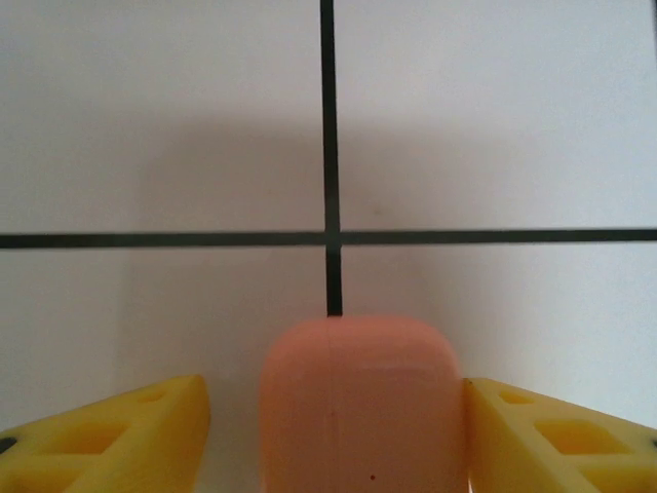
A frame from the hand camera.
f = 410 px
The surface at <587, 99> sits 115 millimetres from the camera.
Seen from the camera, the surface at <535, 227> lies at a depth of 109 millimetres.
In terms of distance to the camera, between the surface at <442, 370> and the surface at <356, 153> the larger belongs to the surface at <356, 153>.
